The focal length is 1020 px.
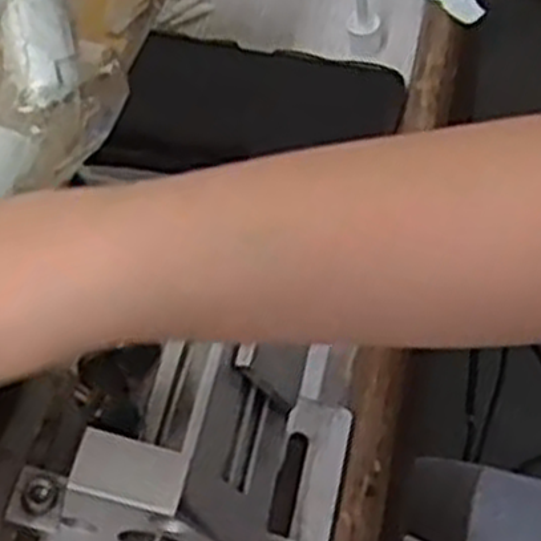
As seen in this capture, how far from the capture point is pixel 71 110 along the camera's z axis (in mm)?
373

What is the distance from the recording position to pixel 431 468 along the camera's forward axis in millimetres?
679

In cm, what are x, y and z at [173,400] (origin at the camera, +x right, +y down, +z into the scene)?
(-3.3, 4.5, 36.3)

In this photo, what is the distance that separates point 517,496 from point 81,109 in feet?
1.339

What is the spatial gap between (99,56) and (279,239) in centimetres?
17.1

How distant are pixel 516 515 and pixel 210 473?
0.327 meters

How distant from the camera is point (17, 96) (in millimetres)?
375

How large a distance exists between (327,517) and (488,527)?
235mm

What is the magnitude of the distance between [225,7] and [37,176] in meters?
0.296

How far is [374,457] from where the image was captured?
440 mm

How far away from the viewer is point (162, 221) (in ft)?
0.847

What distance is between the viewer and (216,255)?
25.8cm

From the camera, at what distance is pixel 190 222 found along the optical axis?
0.854 ft

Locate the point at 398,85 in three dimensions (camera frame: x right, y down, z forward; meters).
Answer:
(0.072, -0.104, 0.568)

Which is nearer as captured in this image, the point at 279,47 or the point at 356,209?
the point at 356,209

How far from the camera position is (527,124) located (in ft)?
0.986

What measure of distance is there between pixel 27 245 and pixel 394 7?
0.408 metres

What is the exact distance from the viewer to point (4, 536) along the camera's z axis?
389 mm

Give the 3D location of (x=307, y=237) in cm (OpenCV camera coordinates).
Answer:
(1.0, -0.9, 26.4)
